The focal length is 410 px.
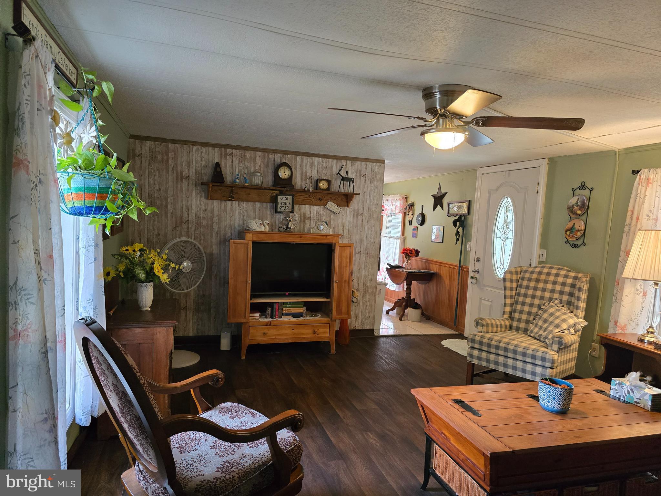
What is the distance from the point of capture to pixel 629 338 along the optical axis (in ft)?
9.91

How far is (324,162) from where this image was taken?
15.9 feet

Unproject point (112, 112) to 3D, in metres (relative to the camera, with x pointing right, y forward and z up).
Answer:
(-1.70, 3.15, 1.05)

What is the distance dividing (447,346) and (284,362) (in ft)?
6.67

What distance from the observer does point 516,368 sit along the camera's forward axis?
131 inches

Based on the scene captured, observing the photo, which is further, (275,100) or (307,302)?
(307,302)

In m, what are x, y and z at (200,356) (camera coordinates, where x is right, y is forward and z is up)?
(-1.32, 4.11, -1.10)

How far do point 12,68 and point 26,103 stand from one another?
12 cm

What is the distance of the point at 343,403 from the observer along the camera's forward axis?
318 centimetres

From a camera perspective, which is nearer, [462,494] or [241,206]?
[462,494]

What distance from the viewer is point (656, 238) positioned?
285 centimetres

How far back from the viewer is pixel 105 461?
2.26 metres

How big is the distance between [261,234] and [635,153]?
3441 mm

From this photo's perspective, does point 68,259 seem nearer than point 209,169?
Yes

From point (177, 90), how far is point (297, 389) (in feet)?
8.01

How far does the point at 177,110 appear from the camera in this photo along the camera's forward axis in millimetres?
3131

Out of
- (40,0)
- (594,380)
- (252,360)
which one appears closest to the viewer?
(40,0)

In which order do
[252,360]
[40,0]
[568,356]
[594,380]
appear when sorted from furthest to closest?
[252,360]
[568,356]
[594,380]
[40,0]

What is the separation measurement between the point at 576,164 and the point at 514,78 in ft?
7.68

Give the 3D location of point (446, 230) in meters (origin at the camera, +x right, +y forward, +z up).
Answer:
(1.72, 6.01, 0.26)

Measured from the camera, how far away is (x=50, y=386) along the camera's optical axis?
4.60ft

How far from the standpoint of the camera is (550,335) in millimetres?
3320

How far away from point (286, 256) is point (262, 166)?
3.57 feet
